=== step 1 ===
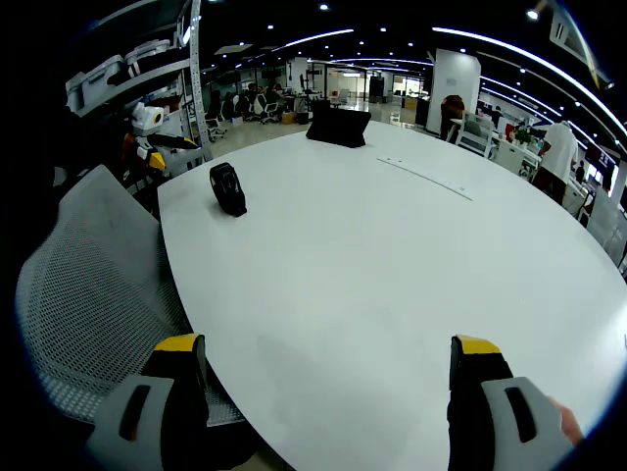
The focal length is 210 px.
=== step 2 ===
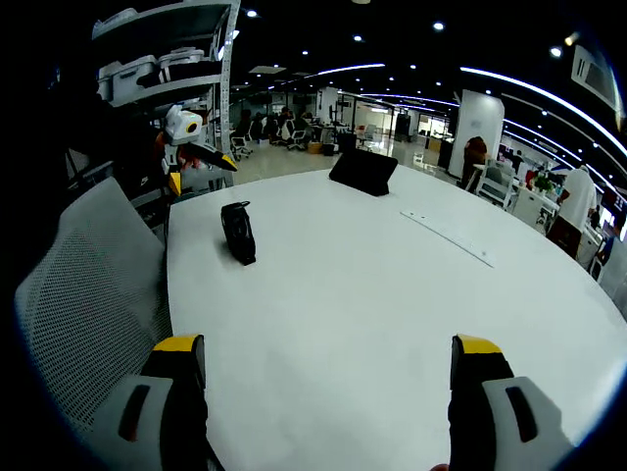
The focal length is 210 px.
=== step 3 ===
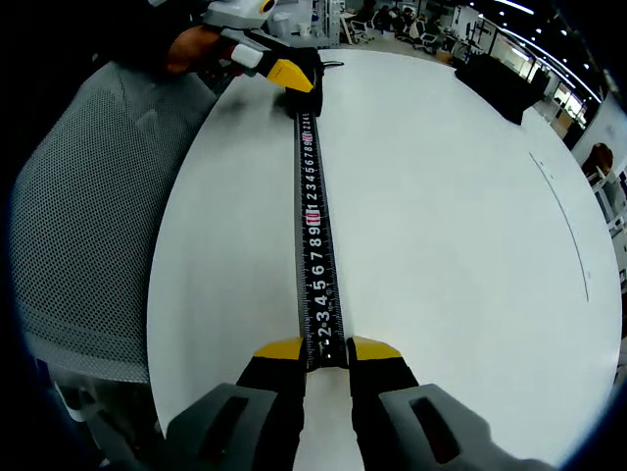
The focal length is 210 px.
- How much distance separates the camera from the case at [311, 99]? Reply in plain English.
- In camera coordinates, the case at [311, 99] has a depth of 0.200 metres.
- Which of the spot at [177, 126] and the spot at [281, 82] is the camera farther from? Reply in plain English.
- In terms of distance to the camera, between the spot at [177, 126] and the spot at [281, 82] the larger belongs to the spot at [177, 126].
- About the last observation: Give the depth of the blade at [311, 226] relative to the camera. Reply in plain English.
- The blade at [311, 226] lies at roughly 0.150 metres from the camera.
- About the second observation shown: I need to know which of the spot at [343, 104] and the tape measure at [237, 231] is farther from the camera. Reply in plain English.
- Measured from the camera, the farther of the spot at [343, 104] and the tape measure at [237, 231] is the spot at [343, 104].
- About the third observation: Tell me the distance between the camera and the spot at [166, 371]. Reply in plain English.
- The camera sees the spot at [166, 371] at a depth of 0.112 metres.
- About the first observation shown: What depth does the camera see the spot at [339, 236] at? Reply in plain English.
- The camera sees the spot at [339, 236] at a depth of 0.320 metres.
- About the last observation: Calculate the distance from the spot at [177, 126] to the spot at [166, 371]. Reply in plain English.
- Measured point to point, the spot at [177, 126] and the spot at [166, 371] are 0.302 metres apart.
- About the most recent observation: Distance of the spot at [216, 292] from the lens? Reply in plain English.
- Seen from the camera, the spot at [216, 292] lies at a depth of 0.142 metres.
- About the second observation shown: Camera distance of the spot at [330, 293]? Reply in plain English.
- From the look of it, the spot at [330, 293] is 0.309 metres from the camera.
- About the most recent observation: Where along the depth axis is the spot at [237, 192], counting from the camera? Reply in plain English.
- The scene depth at the spot at [237, 192] is 0.180 metres.
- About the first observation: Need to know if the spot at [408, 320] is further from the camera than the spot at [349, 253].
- no
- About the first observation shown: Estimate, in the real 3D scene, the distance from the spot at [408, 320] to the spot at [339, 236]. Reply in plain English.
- As the crow flies, the spot at [408, 320] to the spot at [339, 236] is 0.162 metres.
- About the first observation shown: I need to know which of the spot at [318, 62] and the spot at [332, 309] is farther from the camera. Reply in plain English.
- For the spot at [318, 62] versus the spot at [332, 309], the deeper object is the spot at [318, 62].
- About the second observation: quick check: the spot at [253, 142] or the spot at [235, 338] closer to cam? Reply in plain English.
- Between the spot at [253, 142] and the spot at [235, 338], the lens is nearest to the spot at [235, 338].
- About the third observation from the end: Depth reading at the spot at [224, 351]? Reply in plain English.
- The spot at [224, 351] is at a depth of 0.185 metres.
